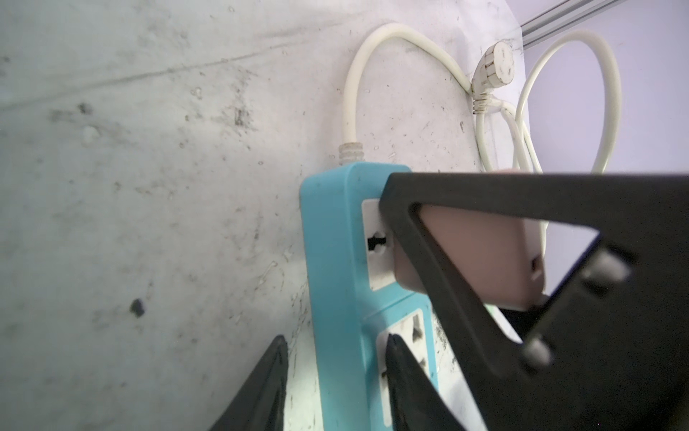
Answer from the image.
- For the log: distance between the strip at (x=336, y=243) and the spot at pixel (x=483, y=222)?
- I'd say 5.0 centimeters.
- For the log: distance between the spot at pixel (x=416, y=127) and the pink plug at (x=485, y=254)?
- I'd say 12.8 centimeters.
- For the log: distance between the spot at pixel (x=456, y=120) and the spot at pixel (x=481, y=29)?
- I'd say 15.2 centimeters.
- For the log: distance between the spot at pixel (x=118, y=221) and the spot at pixel (x=320, y=21)?
- I'd say 12.4 centimeters.
- The spot at pixel (x=320, y=21) farther than the strip at (x=336, y=243) by?
- 3.3 centimeters farther.
- Range to the pink plug at (x=485, y=254)?
- Looks like 7.5 centimeters.
- What is the distance between the camera and the spot at pixel (x=481, y=29)?
- About 29.0 centimeters from the camera.
- How far is the spot at pixel (x=456, y=120) from me, looking through this camera?
- That's 22.7 centimeters.
